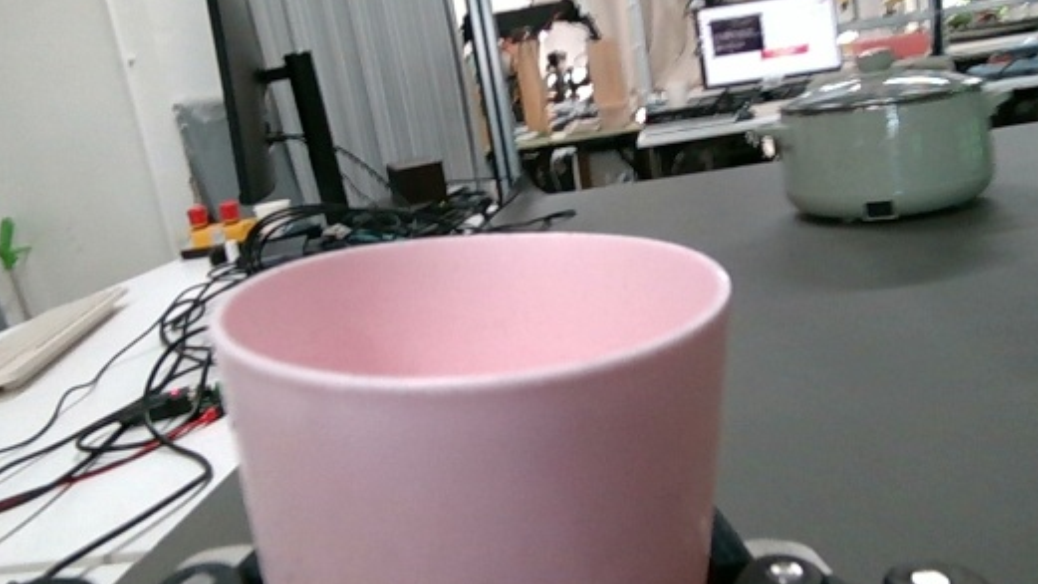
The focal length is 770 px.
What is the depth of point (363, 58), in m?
2.693
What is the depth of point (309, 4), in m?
2.682
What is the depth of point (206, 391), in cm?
68.8
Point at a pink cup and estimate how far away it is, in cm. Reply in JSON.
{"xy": [477, 447], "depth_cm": 8.3}
